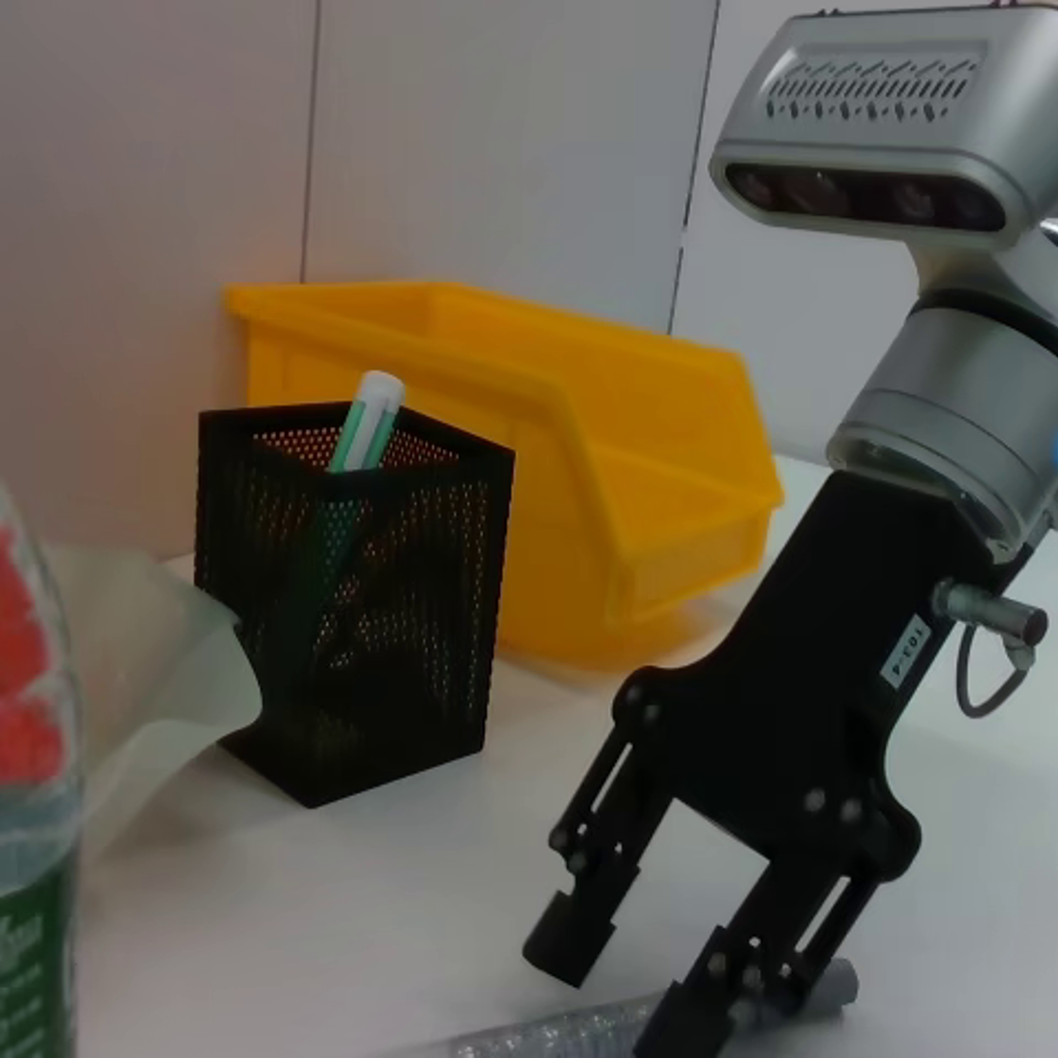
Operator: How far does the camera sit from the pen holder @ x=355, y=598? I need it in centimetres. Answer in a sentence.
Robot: The pen holder @ x=355, y=598 lies at roughly 40.7 centimetres from the camera.
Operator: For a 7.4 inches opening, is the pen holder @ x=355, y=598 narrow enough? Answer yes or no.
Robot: yes
